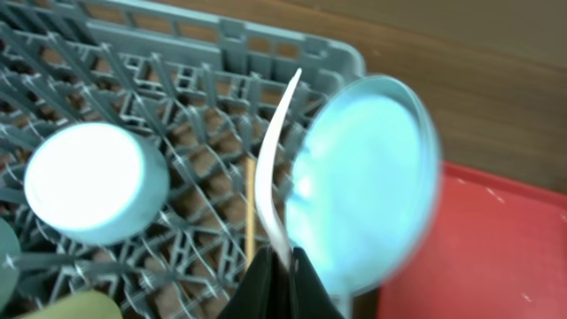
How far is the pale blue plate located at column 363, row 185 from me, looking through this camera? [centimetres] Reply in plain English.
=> 25.3 cm or so.
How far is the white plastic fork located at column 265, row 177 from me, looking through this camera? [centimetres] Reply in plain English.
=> 10.3 cm or so.
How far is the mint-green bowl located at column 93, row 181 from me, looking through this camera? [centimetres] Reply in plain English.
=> 24.6 cm or so.
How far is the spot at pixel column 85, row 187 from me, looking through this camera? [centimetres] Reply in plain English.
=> 24.4 cm or so.
